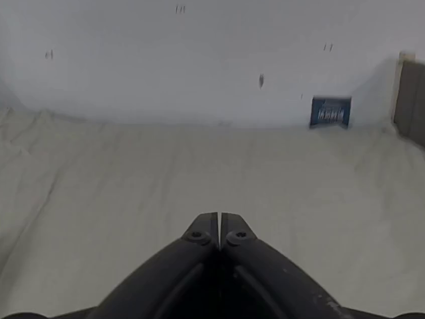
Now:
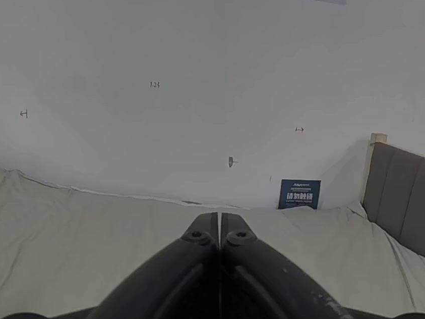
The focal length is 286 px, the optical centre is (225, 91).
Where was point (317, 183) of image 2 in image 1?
[348, 101]
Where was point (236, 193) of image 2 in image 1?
[267, 113]
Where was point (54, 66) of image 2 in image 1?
[76, 2]
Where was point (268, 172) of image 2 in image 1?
[298, 90]
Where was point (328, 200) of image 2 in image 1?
[359, 118]
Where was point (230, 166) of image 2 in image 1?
[260, 86]
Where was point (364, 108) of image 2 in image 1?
[391, 27]
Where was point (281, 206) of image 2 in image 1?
[313, 125]
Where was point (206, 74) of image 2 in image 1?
out of view
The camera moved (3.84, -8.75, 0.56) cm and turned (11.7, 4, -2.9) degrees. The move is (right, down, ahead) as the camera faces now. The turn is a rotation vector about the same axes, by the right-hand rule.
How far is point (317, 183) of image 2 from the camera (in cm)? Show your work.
In image 1: (348, 101)
Lens distortion: too large to triangulate
Estimated depth ~ 117.4 cm
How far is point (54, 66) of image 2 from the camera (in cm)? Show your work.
In image 1: (76, 2)
Lens distortion: too large to triangulate
Estimated depth ~ 114.7 cm
